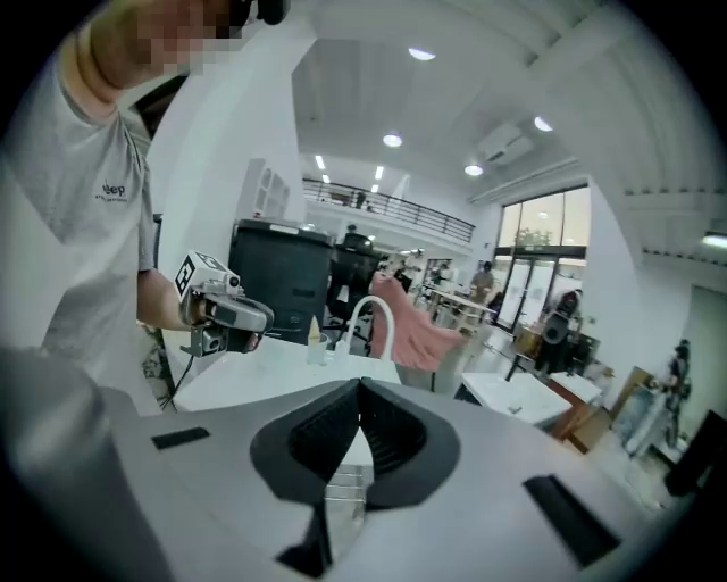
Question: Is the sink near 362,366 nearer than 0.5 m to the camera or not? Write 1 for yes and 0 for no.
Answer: 0

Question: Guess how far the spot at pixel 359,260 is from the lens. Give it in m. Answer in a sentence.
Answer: The camera is 1.54 m from the spot at pixel 359,260.

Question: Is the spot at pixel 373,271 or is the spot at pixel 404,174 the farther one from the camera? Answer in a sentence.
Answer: The spot at pixel 404,174 is farther.

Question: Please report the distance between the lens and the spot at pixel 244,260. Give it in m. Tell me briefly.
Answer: Estimated at 0.74 m.

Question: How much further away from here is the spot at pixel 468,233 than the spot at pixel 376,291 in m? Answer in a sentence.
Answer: It's 4.86 m deeper.

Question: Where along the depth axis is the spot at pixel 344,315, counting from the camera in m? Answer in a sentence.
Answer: That's 1.70 m.

